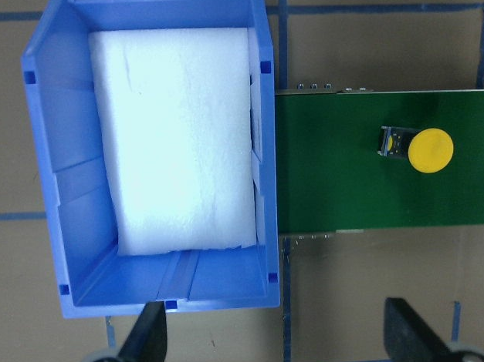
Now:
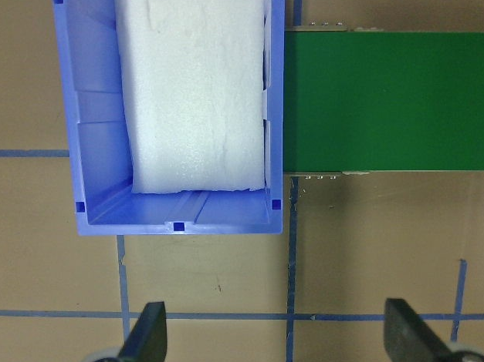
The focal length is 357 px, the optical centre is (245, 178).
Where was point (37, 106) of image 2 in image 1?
[12, 168]
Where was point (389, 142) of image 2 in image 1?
[382, 200]
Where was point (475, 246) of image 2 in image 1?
[468, 288]
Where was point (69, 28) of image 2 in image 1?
[44, 104]
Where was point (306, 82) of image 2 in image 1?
[296, 143]
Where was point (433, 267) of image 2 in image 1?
[428, 311]
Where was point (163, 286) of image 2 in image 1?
hidden
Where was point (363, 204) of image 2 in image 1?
[356, 252]
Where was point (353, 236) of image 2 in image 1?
[347, 285]
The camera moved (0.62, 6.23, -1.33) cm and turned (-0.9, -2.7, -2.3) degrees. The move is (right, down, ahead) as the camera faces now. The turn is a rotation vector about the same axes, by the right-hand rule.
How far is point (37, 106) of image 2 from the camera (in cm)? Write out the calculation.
Same point in image 1: (12, 168)
Lens distortion: small
Corrected for the turn = (12, 168) rotated by (0.9, 2.7, 2.3) degrees = (36, 154)
Disparity in y = 154 - 106 = 48 px
Pixels from centre = 154 - 178 = -24 px
Depth = (focal length × move down - pixels from centre × move ahead) / disparity = (357 × 6.23 - (-24) × (-1.33)) / 48 = (2224.11 - 31.92) / 48 = 2192.19 / 48 = 45.7 cm
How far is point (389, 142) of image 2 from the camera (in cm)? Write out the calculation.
Same point in image 1: (382, 200)
Lens distortion: small
Corrected for the turn = (382, 200) rotated by (0.9, 2.7, 2.3) degrees = (401, 201)
Disparity in y = 201 - 142 = 59 px
Pixels from centre = 201 - 178 = 23 px
Depth = (focal length × move down - pixels from centre × move ahead) / disparity = (357 × 6.23 - 23 × (-1.33)) / 59 = (2224.11 - (-30.59)) / 59 = 2254.7 / 59 = 38.2 cm
